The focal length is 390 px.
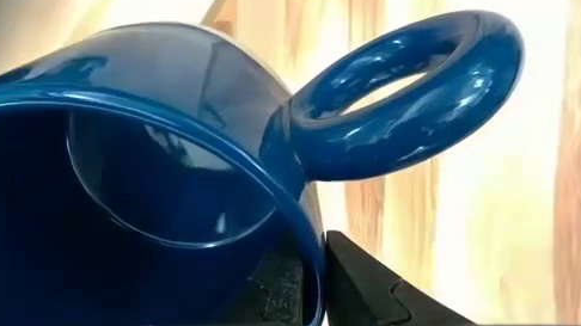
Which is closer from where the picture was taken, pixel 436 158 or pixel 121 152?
pixel 121 152

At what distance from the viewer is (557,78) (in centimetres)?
31.3

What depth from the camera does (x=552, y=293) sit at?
0.305 meters

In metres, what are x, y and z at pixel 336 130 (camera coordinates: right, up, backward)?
(0.009, 0.007, -0.082)

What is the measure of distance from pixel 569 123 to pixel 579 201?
0.204ft

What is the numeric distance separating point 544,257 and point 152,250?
0.991ft

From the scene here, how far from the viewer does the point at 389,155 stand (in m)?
0.078

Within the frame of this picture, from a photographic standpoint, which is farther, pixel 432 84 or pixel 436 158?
pixel 436 158

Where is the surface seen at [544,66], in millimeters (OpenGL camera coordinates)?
(200, 76, -314)

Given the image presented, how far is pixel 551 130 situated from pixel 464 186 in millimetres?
80

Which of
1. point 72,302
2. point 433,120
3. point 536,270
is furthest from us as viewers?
point 536,270

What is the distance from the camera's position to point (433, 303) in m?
0.065

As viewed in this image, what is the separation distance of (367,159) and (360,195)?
0.253 meters

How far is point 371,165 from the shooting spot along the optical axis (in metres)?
0.080

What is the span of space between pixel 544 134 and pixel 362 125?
0.300 metres

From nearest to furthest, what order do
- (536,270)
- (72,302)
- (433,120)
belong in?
(433,120), (72,302), (536,270)

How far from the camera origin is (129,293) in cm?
14.1

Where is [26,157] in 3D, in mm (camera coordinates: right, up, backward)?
(-89, 2, -126)

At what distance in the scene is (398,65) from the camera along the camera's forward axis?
0.320ft

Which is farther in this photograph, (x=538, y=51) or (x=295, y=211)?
(x=538, y=51)

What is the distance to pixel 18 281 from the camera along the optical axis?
0.121m

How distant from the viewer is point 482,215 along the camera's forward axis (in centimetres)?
31.3

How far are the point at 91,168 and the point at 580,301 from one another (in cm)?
36.0
